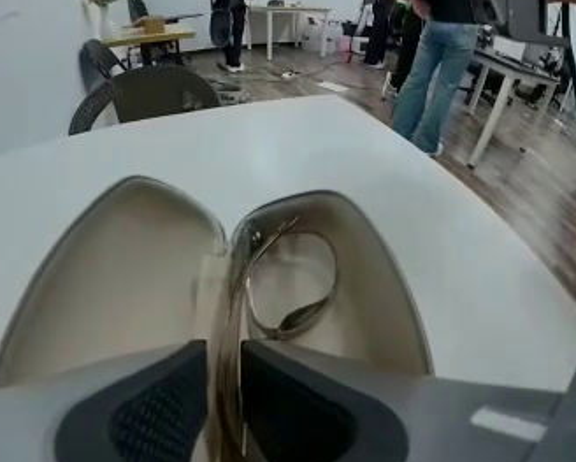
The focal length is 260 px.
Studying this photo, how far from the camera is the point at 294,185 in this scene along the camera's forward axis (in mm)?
230

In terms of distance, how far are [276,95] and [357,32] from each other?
8.384 feet

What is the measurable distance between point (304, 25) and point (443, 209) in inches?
202.75

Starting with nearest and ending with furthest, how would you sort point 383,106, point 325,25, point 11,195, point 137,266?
1. point 137,266
2. point 11,195
3. point 383,106
4. point 325,25

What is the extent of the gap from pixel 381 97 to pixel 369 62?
139.5 cm

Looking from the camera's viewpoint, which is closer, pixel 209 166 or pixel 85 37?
pixel 209 166

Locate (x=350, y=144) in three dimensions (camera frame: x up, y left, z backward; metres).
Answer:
(0.094, -0.071, -0.288)

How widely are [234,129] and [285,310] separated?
22.9cm

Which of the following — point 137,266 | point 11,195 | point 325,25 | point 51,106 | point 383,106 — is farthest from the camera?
point 325,25

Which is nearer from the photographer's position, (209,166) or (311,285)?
(311,285)

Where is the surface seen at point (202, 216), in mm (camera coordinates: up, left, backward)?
(9, 55, -165)

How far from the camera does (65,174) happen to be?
8.15 inches

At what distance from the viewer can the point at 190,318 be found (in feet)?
0.444

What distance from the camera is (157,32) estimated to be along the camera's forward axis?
1.233 metres

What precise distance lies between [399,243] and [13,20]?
91.6 centimetres

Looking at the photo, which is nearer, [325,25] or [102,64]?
[102,64]

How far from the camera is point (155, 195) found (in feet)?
0.475

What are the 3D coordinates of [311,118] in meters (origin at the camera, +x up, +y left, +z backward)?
(0.144, -0.034, -0.328)

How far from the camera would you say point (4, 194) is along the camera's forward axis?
176 mm

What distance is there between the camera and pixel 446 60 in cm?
136.9

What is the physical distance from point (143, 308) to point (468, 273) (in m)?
0.218

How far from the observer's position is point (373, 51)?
341.8 cm

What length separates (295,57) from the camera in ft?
12.145
